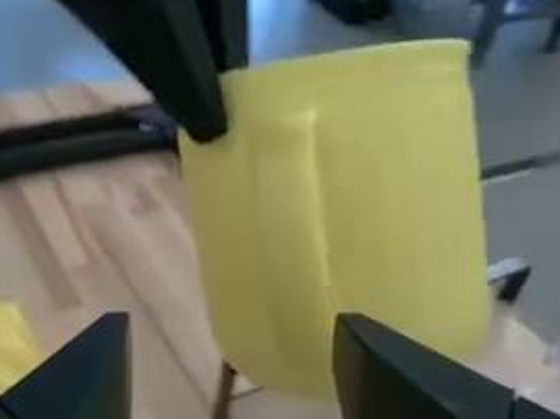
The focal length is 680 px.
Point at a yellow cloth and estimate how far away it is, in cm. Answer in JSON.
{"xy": [334, 187], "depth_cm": 15.9}
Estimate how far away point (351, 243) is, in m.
0.16
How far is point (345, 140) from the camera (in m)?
0.16
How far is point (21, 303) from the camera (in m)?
0.58
